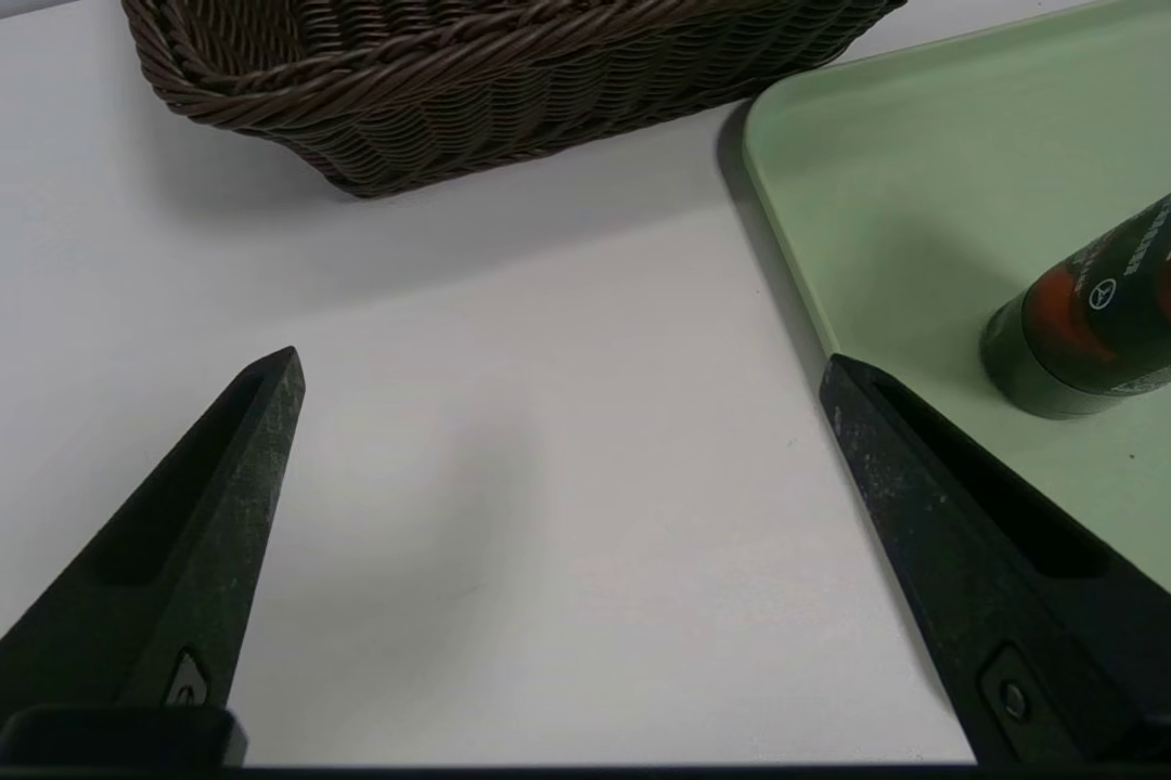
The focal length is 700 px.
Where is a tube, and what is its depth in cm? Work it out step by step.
Location: (1103, 313)
Endpoints: (1078, 250), (1164, 385)
Span in pixels = √((1164 − 1078)² + (385 − 250)²) = 160 px
Real span ≈ 4.6 cm
Distance = focal length × real span ÷ span in pixels = 700 × 4.6 ÷ 160 = 20.1 cm
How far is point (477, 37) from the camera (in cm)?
20.2
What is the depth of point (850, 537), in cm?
23.9
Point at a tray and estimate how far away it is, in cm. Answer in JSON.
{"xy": [896, 164], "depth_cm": 28.7}
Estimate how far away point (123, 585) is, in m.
0.073
